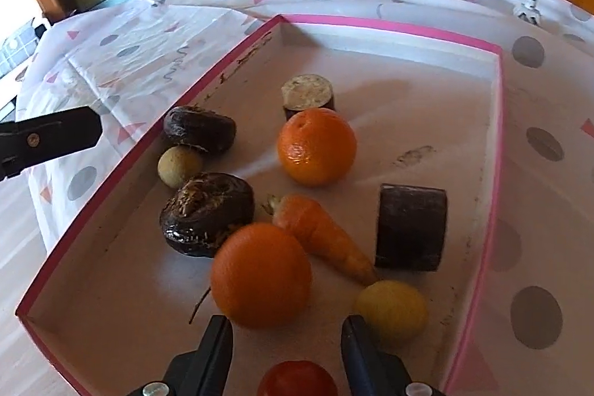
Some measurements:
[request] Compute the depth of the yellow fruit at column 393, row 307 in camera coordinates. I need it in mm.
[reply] about 122 mm
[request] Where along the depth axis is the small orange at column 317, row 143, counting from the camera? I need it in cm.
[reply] about 15.7 cm
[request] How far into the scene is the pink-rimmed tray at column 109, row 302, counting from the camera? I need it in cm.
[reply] about 16.6 cm
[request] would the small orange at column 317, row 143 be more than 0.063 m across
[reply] no
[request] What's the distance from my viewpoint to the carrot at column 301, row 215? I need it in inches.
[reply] about 5.9 in
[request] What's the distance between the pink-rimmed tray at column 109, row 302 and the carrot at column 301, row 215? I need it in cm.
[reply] about 11.1 cm
